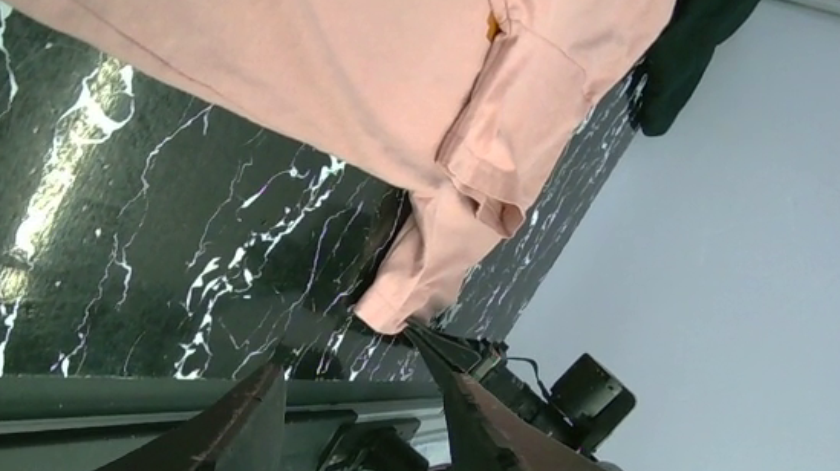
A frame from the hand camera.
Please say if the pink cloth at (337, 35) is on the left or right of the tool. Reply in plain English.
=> The lateral correction needed for the pink cloth is to the left.
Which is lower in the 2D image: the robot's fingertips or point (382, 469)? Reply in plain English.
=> In the 2D image, point (382, 469) appears lower than the robot's fingertips.
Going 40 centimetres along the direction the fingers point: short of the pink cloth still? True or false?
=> false
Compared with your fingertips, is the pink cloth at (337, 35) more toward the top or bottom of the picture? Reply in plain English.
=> The pink cloth at (337, 35) is nearer the top of the picture than the fingertips.
